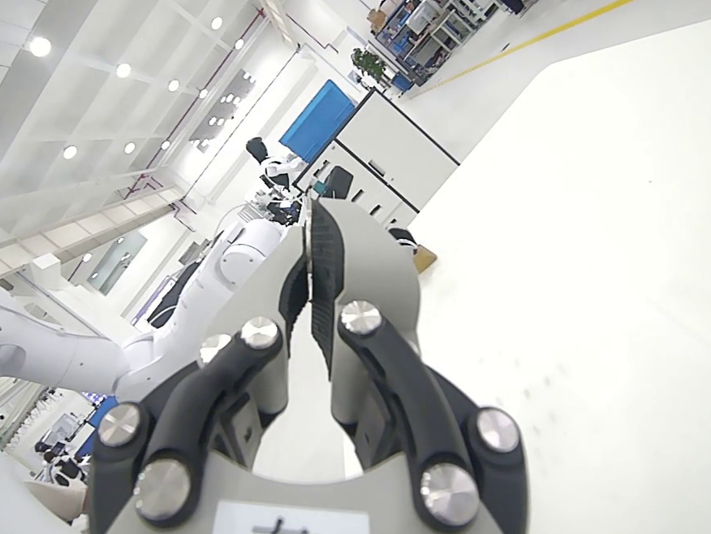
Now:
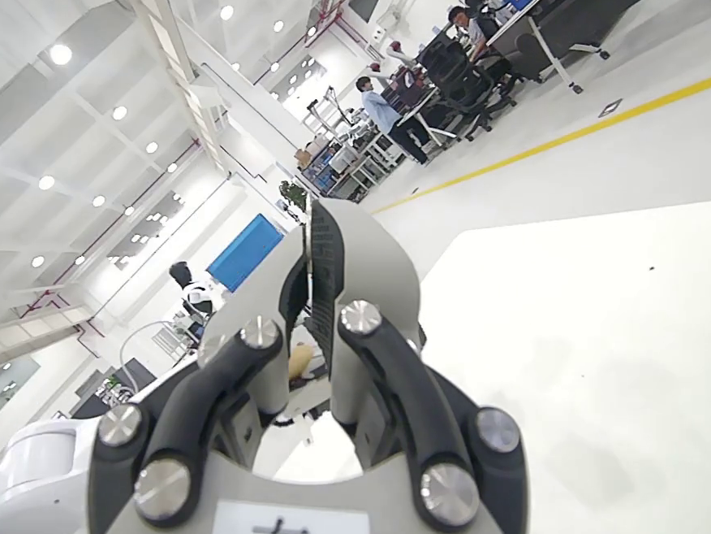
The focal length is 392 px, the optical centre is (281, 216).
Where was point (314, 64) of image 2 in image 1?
out of view
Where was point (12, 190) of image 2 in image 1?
[95, 80]
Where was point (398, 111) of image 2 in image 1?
out of view
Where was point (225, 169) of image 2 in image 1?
[293, 41]
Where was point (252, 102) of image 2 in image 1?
out of view
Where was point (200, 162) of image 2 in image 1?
[267, 36]
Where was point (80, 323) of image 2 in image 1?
[174, 202]
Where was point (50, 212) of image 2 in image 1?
[130, 101]
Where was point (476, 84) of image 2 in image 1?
out of view
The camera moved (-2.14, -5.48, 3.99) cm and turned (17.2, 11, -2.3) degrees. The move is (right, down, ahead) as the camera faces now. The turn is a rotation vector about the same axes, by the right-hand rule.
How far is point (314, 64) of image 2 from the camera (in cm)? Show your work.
In image 1: out of view, so can't triangulate
Depth by eye: about 647.0 cm
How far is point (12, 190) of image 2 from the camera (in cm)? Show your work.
In image 1: (95, 80)
Lens distortion: small
With the camera's turn undone = (95, 80) rotated by (-17.2, -11, 2.3) degrees = (12, 186)
Parallax in y = 186 - 190 = -4 px, too small to triangulate
Depth by eye: about 433.2 cm
